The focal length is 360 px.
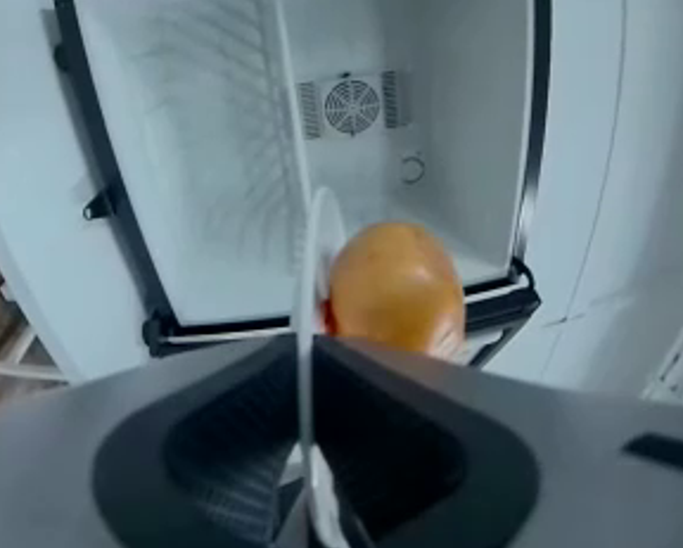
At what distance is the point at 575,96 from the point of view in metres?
0.976

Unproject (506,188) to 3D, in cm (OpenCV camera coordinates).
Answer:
(19.2, -9.0, 39.1)

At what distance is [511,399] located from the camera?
7.8 centimetres

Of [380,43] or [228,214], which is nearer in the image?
[380,43]

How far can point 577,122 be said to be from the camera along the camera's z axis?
1.038 m

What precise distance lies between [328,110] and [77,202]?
0.351 m

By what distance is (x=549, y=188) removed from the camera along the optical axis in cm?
118.2

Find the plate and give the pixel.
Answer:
(316,245)

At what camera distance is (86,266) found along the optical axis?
0.299 meters

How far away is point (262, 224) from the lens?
0.567 m

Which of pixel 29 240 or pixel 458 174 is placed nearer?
pixel 29 240

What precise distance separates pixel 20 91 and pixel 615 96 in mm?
1544

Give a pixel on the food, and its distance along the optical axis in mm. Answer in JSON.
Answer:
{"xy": [390, 283], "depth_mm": 155}

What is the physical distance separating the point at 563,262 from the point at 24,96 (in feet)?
5.658

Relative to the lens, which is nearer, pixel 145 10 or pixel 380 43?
pixel 145 10

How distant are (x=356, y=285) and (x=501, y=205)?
324 mm

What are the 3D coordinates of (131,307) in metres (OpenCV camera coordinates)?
(-0.239, 0.049, 0.387)

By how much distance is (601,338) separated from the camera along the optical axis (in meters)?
1.912

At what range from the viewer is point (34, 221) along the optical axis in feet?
0.741
